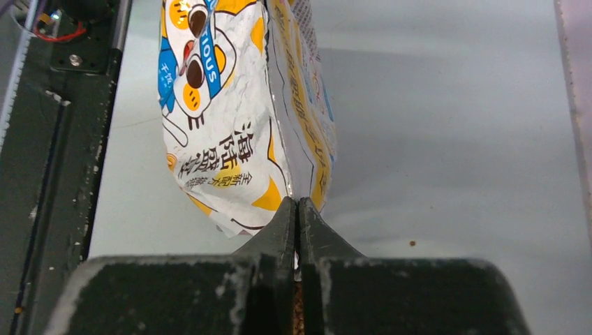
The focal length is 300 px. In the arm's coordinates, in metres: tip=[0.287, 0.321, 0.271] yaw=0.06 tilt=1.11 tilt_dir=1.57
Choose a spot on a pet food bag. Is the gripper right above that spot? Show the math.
Pet food bag: at (249, 127)
Where the gripper would land: (277, 225)
Error right in the image ≈ -0.027 m
Error up in the image ≈ 0.053 m
Image right, in the arm's axes = (cos(yaw), sin(yaw)) = (cos(0.06), sin(0.06)) = (0.998, 0.060)
Image up, in the arm's axes = (-sin(yaw), cos(yaw)) = (-0.060, 0.998)
Move = error right × image right + error up × image up = -0.027 × (0.998, 0.060) + 0.053 × (-0.060, 0.998) = (-0.030, 0.051) m
New position = tip + move = (0.287, 0.321) + (-0.030, 0.051) = (0.257, 0.372) m
Length of the move = √((-0.030)² + 0.051²) = 0.059 m
Lined up (within 0.02 m)? 0.059 ≥ 0.02, so no
